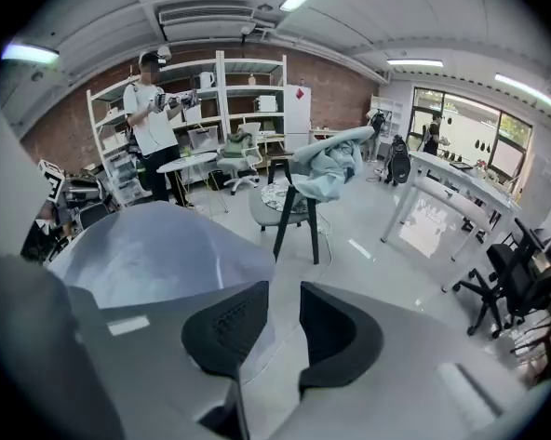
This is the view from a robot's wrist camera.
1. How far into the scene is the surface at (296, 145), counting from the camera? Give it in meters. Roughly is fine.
2.54 m
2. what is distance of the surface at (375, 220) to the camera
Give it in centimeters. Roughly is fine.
136 cm
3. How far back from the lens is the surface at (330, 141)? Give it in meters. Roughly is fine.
0.55 m
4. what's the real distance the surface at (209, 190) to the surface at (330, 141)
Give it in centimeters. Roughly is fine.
205 cm
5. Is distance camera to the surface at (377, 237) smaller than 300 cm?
yep
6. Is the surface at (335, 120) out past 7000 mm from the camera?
nope
